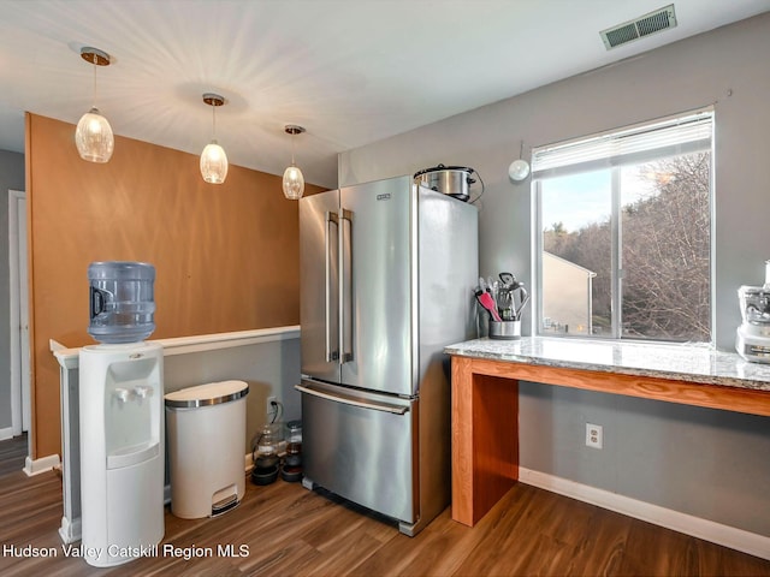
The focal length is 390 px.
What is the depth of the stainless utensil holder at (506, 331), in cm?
235.3
